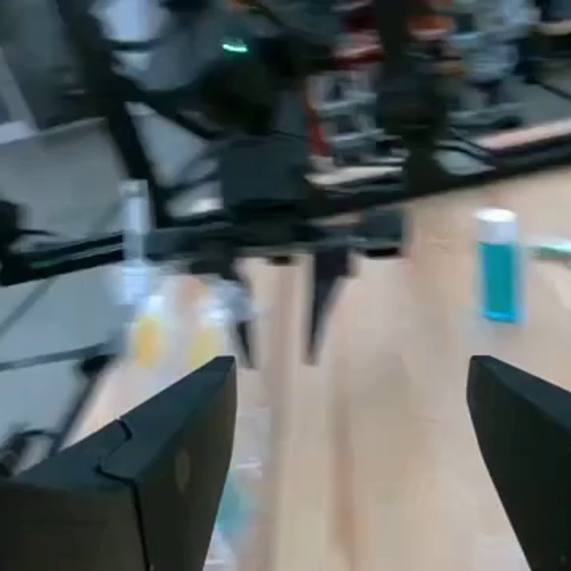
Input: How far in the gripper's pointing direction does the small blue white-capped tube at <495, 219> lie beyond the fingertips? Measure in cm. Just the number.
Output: 28.1
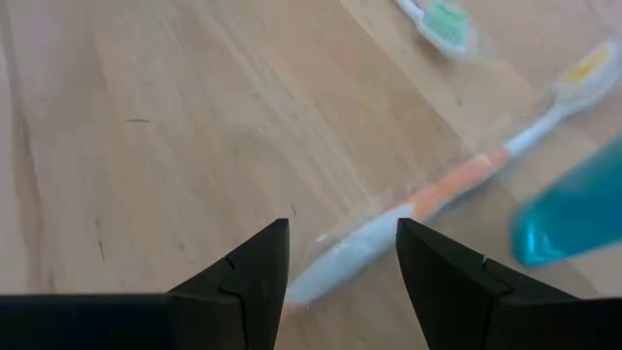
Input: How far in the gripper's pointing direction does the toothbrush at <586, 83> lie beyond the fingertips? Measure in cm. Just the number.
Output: 5.1
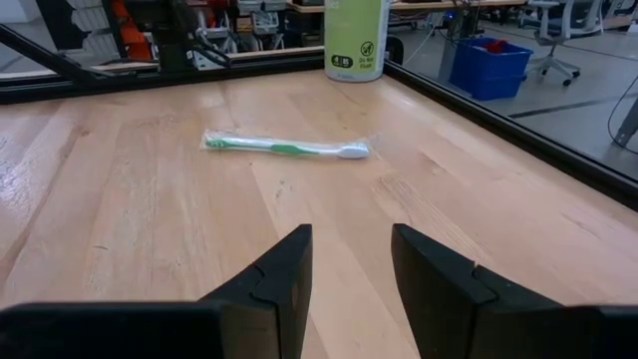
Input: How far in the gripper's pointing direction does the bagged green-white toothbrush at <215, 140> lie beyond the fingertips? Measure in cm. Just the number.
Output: 27.9
